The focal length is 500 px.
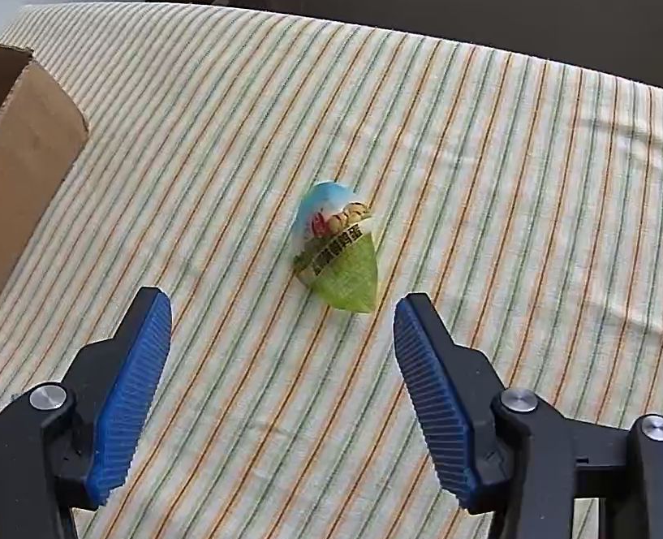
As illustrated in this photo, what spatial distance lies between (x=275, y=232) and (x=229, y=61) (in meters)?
0.111

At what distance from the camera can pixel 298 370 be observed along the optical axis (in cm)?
18.7

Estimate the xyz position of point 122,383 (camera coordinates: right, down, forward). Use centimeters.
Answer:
(-3.7, 2.2, 8.3)

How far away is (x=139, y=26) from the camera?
0.284 metres

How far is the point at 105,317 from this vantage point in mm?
209

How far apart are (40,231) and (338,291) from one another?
0.167 m

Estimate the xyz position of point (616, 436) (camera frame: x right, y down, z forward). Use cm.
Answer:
(5.3, 3.3, 7.9)

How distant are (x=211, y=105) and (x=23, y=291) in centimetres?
14.1

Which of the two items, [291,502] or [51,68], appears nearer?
[291,502]

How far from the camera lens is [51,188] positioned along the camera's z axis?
237 millimetres

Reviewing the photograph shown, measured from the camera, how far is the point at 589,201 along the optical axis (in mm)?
187

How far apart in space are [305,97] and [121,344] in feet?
0.576

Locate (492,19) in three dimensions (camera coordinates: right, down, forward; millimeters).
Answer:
(234, -336, 608)

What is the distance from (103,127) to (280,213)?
0.423ft

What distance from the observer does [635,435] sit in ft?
0.242

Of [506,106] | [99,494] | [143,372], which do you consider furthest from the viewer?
[506,106]

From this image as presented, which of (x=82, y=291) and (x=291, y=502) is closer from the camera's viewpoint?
(x=291, y=502)

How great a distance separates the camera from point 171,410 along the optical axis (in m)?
0.189

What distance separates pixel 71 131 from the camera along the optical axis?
240mm

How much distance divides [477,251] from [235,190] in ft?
0.359

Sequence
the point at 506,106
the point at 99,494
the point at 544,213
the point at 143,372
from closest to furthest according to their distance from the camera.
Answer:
the point at 99,494
the point at 143,372
the point at 544,213
the point at 506,106

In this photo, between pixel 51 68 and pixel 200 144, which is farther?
pixel 51 68

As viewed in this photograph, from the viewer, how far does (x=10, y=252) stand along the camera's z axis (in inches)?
8.74
